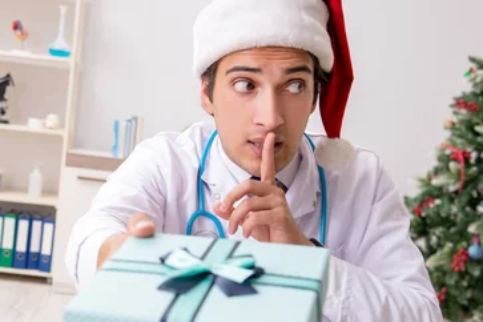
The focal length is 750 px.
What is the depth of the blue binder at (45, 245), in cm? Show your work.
Edge pixels: (49, 218), (44, 271)
True size ≈ 31.0 cm
Size in the image = √((49 − 44)² + (271 − 218)²) = 53 px
Depth = focal length × true size ÷ size in the image = 750 × 31.0 ÷ 53 = 438.7 cm
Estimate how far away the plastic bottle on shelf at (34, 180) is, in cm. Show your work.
Edge pixels: (36, 166), (34, 197)
True size ≈ 17.9 cm
Size in the image = √((36 − 34)² + (197 − 166)²) = 31 px
Depth = focal length × true size ÷ size in the image = 750 × 17.9 ÷ 31 = 433.1 cm
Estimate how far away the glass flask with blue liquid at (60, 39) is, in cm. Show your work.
Edge pixels: (61, 4), (61, 58)
True size ≈ 29.9 cm
Size in the image = 58 − 4 = 54 px
Depth = focal length × true size ÷ size in the image = 750 × 29.9 ÷ 54 = 415.3 cm
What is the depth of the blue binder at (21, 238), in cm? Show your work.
Edge pixels: (24, 214), (20, 268)
True size ≈ 31.2 cm
Size in the image = √((24 − 20)² + (268 − 214)²) = 54 px
Depth = focal length × true size ÷ size in the image = 750 × 31.2 ÷ 54 = 433.3 cm
